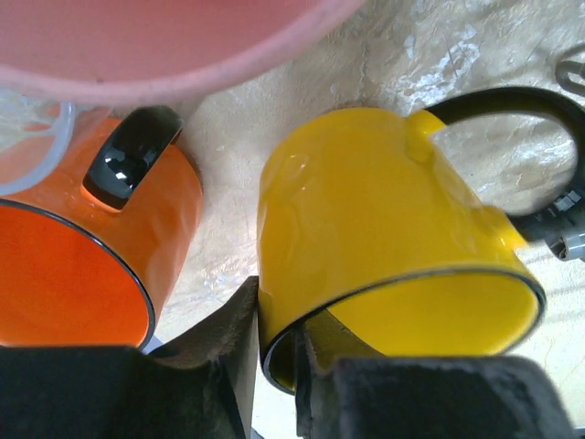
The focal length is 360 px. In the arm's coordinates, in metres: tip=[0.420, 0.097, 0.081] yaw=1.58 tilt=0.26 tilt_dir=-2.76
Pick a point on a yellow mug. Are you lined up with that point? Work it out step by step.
Yellow mug: pixel (382, 251)
Spot straight below the gripper: (277, 282)
Error right in the picture ≈ 0.032 m
Error up in the picture ≈ 0.049 m
Picture right, in the arm's axes = (cos(yaw), sin(yaw)) = (cos(1.58), sin(1.58)) = (-0.009, 1.000)
Picture up, in the arm's axes = (-sin(yaw), cos(yaw)) = (-1.000, -0.009)
Move = error right × picture right + error up × picture up = 0.032 × (-0.009, 1.000) + 0.049 × (-1.000, -0.009) = (-0.049, 0.032) m
New position = tip + move = (0.420, 0.097) + (-0.049, 0.032) = (0.371, 0.129) m
Length of the move = √((-0.049)² + 0.032²) = 0.059 m
Lined up (within 0.02 m)? 0.059 ≥ 0.02, so no
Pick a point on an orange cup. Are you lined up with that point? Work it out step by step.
Orange cup: pixel (96, 238)
Spot straight below the gripper: (277, 282)
Error right in the picture ≈ -0.055 m
Error up in the picture ≈ 0.036 m
Picture right, in the arm's axes = (cos(yaw), sin(yaw)) = (cos(1.58), sin(1.58)) = (-0.009, 1.000)
Picture up, in the arm's axes = (-sin(yaw), cos(yaw)) = (-1.000, -0.009)
Move = error right × picture right + error up × picture up = -0.055 × (-0.009, 1.000) + 0.036 × (-1.000, -0.009) = (-0.036, -0.055) m
New position = tip + move = (0.420, 0.097) + (-0.036, -0.055) = (0.384, 0.042) m
Length of the move = √((-0.036)² + (-0.055)²) = 0.066 m
Lined up (within 0.02 m)? 0.066 ≥ 0.02, so no
